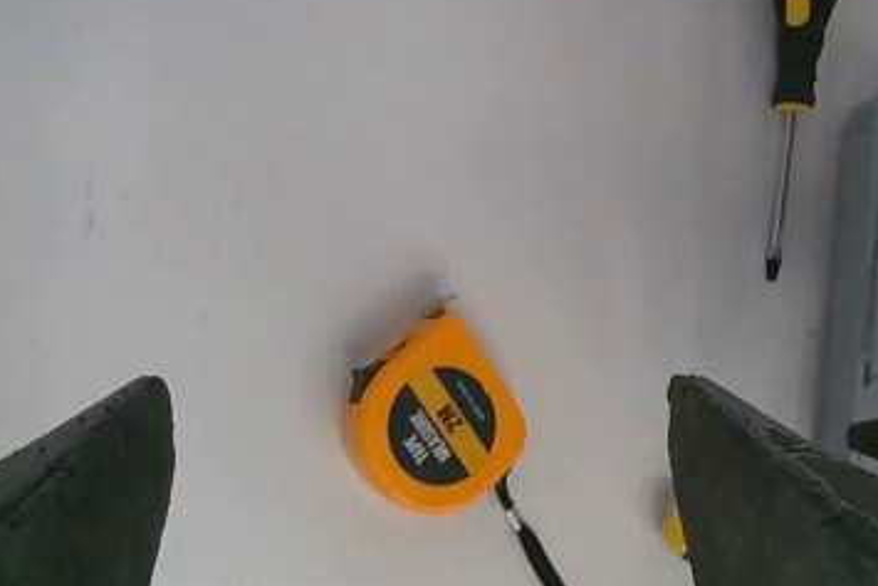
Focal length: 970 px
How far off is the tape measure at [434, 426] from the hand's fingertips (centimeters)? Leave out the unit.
18.4

